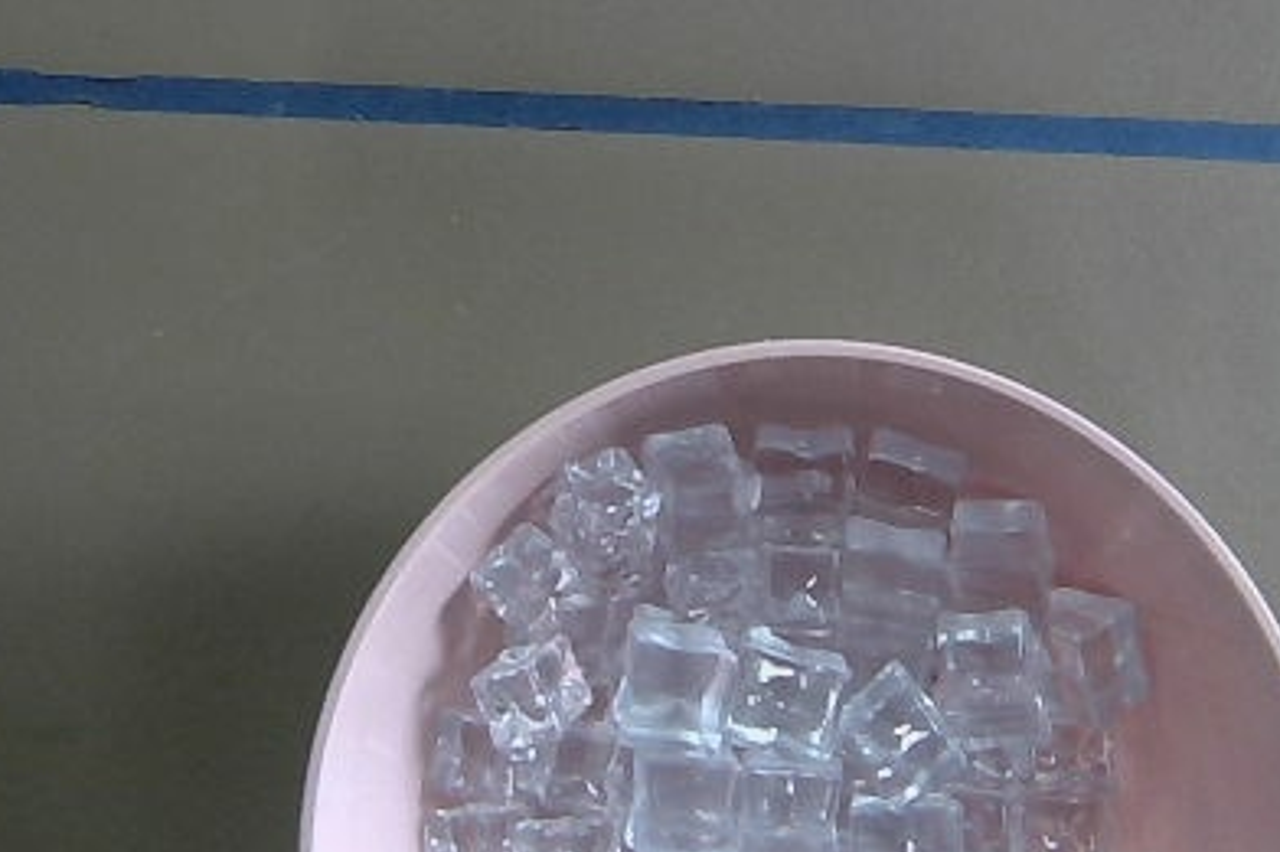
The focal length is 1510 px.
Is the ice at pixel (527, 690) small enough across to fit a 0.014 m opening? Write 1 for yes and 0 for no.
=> 0
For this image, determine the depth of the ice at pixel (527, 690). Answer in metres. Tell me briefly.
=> About 0.341 m.
